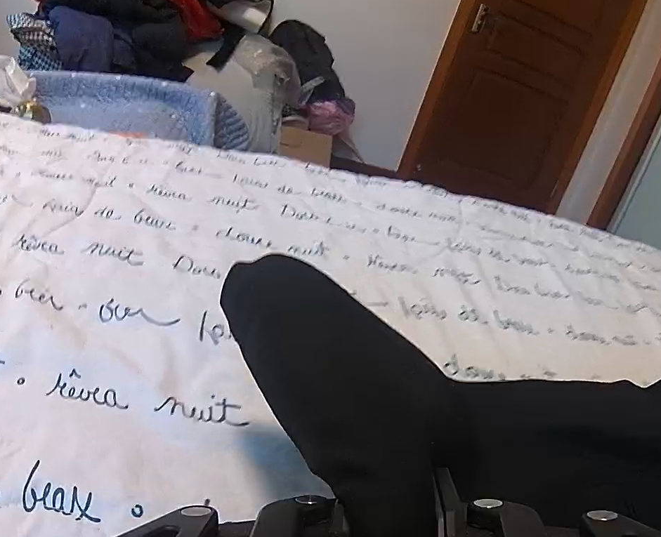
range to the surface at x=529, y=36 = 85.6 inches
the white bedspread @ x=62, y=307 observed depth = 11.1 inches
